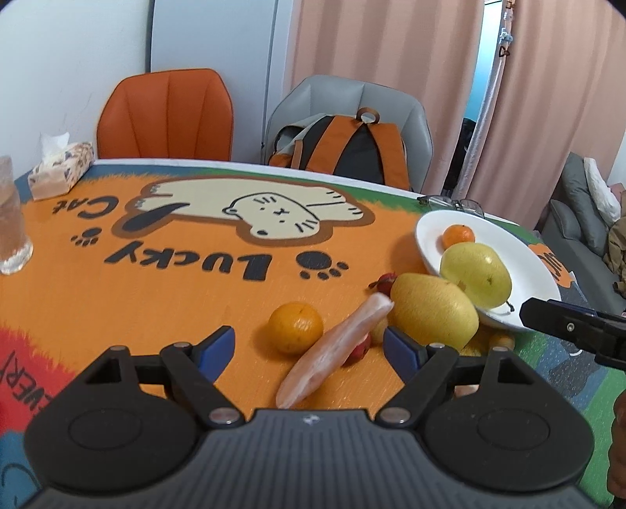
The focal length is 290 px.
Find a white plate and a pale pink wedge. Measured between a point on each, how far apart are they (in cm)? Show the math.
White plate: at (531, 278), depth ~ 29.6 cm
Pale pink wedge: at (331, 351), depth ~ 16.3 cm
Offset across the image ~ 27.5 cm
Depth offset = 29.6 - 16.3 = 13.3 cm
Total distance = sqrt(offset across the image**2 + depth offset**2) = sqrt(27.5**2 + 13.3**2) = 30.5 cm
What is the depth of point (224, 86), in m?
0.825
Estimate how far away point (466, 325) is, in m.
0.192
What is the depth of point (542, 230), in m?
1.624
